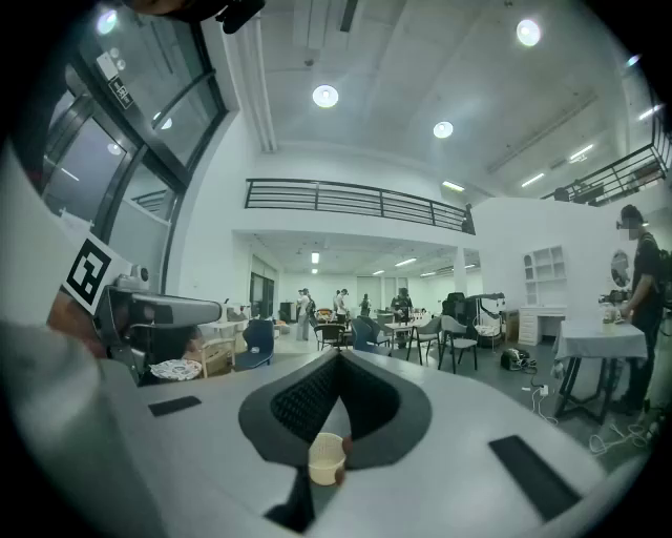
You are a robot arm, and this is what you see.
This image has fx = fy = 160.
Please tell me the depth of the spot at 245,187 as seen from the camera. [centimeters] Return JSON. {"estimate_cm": 322.4}
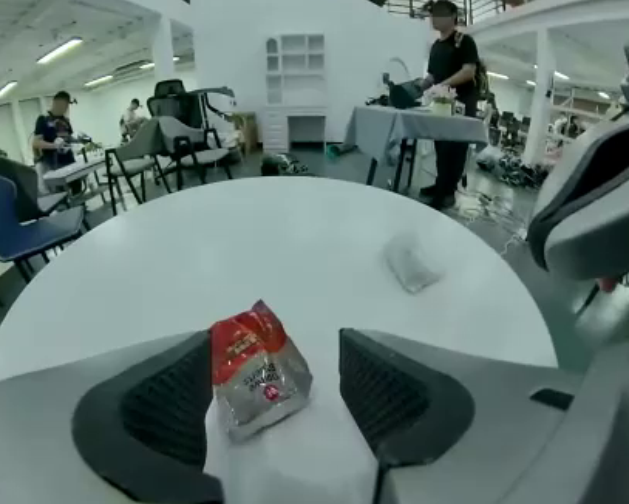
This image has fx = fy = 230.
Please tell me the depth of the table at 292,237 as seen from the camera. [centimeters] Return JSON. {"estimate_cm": 26.6}
